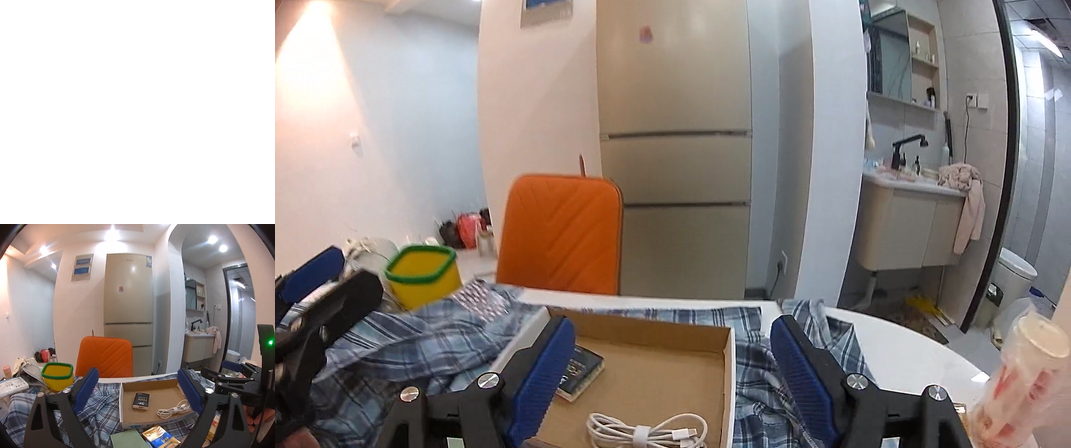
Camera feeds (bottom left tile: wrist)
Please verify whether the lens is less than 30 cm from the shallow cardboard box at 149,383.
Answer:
No
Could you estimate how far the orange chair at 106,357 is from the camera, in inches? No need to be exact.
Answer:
22 in
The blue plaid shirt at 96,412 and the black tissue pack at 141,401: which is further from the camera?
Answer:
The black tissue pack
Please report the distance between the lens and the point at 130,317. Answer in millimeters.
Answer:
1045 mm
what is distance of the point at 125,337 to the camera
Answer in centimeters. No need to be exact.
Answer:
107 cm
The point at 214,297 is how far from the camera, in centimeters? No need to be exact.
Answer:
159 cm
